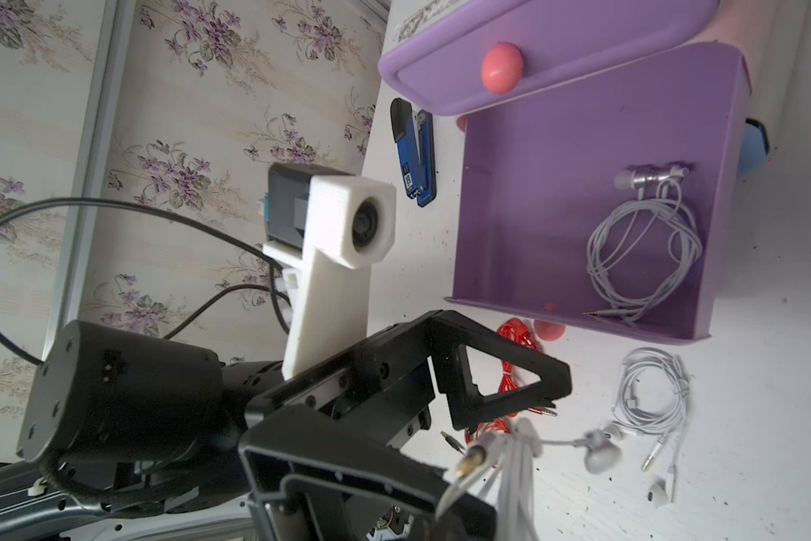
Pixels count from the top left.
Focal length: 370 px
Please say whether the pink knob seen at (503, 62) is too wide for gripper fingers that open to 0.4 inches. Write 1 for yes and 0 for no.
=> 1
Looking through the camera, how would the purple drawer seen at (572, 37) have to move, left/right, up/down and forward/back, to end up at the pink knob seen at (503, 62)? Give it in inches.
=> Left: 1.3 inches, down: 0.1 inches, forward: 0.6 inches
